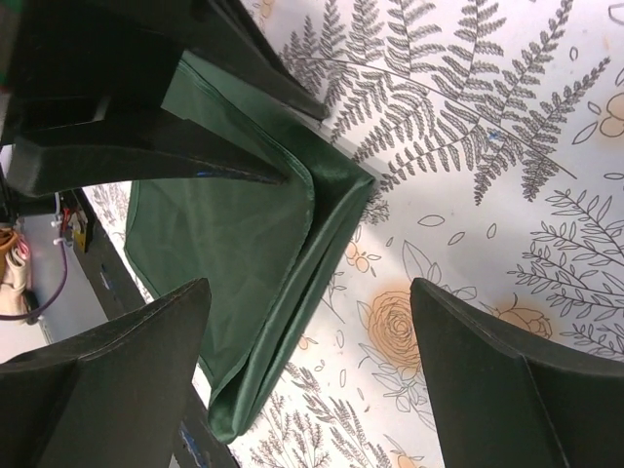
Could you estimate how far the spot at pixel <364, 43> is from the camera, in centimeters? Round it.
18 cm.
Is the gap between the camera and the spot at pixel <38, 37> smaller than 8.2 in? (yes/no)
Yes.
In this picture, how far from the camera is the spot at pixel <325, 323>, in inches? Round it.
9 in.
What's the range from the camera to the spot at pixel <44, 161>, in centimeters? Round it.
13 cm.
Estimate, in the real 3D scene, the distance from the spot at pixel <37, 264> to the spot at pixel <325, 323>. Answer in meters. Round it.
0.81 m.
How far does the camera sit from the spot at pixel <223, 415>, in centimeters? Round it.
28 cm.
